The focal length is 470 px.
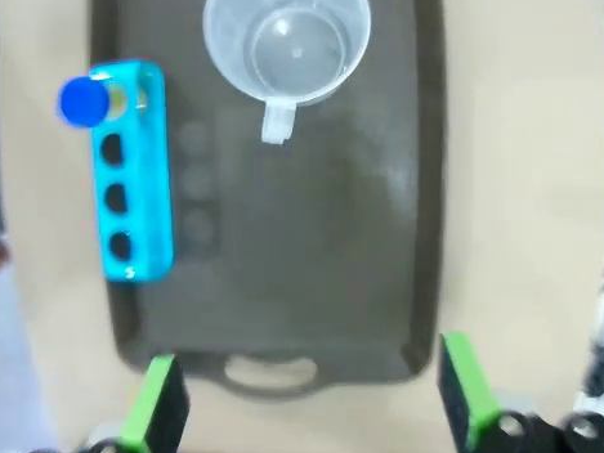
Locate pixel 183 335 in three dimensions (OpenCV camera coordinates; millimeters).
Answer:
(-110, 102, 421)

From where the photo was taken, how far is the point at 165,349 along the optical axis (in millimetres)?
424

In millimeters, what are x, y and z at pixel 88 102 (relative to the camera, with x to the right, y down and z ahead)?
(-133, -78, 265)

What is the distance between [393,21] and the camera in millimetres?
351

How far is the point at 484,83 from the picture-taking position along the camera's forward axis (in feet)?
1.19

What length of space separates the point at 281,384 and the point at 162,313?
0.13 metres

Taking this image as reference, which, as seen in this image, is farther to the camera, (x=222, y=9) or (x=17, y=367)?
(x=17, y=367)

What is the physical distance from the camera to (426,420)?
435 mm

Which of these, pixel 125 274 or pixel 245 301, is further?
pixel 245 301

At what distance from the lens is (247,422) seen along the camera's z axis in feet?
1.46

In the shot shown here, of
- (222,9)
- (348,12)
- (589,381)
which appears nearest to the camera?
(222,9)

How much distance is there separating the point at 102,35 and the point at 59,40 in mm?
62

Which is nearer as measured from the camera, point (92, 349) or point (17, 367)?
point (92, 349)

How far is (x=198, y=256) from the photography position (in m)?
0.40

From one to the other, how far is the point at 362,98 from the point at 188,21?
15.8 centimetres

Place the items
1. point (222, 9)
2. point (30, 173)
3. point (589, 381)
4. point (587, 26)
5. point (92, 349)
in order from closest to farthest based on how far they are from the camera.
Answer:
point (222, 9) < point (587, 26) < point (30, 173) < point (92, 349) < point (589, 381)

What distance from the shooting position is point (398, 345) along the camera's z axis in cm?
41.3

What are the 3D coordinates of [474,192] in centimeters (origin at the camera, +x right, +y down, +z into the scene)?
(14.9, -2.9, 38.4)

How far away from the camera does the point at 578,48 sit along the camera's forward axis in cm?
34.9

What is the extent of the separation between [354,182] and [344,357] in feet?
0.52

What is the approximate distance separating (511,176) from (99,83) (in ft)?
1.09

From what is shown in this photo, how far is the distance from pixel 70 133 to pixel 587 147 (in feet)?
1.56

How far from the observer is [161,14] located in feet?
1.17
